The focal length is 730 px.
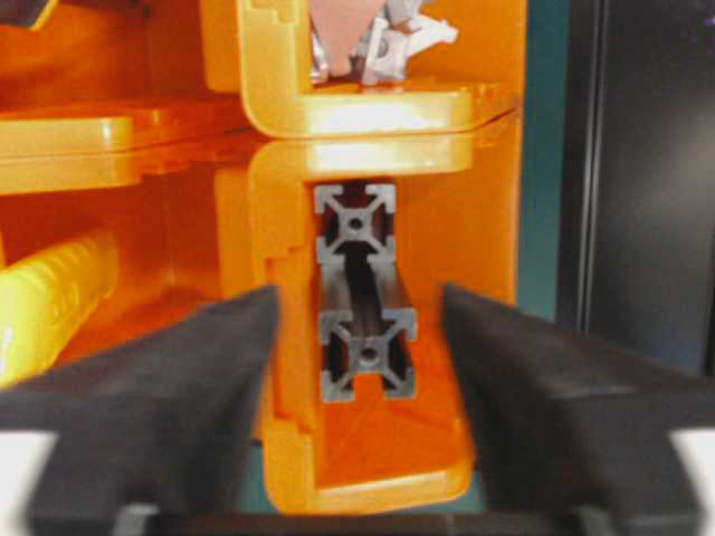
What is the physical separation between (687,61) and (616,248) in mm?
83

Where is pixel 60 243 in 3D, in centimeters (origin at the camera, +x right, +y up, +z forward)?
(-10.1, 1.2, 25.0)

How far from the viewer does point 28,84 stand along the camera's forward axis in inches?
10.75

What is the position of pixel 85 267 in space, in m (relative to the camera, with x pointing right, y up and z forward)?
(-0.094, 0.004, 0.254)

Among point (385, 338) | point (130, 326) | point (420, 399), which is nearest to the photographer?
point (385, 338)

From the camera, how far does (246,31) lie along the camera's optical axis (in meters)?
0.169

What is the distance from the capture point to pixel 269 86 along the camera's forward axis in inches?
6.76

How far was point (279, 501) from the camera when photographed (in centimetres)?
20.2

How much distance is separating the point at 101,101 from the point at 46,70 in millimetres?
31

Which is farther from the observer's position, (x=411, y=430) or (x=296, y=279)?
(x=411, y=430)

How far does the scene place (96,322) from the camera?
1.045 feet

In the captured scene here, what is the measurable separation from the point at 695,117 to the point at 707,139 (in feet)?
0.034

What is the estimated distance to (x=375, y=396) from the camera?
0.261m

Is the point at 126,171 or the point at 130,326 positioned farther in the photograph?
the point at 130,326

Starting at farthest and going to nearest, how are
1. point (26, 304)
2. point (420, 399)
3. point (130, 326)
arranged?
point (130, 326)
point (420, 399)
point (26, 304)

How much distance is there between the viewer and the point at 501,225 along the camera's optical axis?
326 mm

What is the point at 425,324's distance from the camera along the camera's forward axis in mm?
330

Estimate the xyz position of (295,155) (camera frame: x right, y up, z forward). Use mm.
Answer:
(-14, 30, 176)

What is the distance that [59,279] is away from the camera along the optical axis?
22.8cm

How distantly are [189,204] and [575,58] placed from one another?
19.2 cm

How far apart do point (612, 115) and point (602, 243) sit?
2.21 inches

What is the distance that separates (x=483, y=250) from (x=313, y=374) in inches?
6.28

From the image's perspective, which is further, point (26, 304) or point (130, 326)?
point (130, 326)
